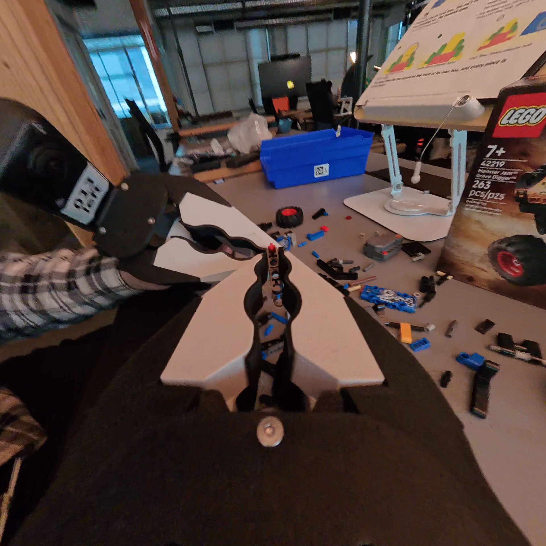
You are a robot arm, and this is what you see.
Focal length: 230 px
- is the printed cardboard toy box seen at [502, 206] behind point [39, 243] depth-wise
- No
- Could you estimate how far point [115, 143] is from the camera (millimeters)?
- About 4623 millimeters
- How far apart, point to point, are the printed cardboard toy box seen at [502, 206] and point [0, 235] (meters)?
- About 3.225 meters
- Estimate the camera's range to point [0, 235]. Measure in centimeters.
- About 203.9 centimeters
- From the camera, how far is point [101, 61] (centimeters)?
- About 474.2 centimeters
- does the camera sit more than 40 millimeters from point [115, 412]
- Yes
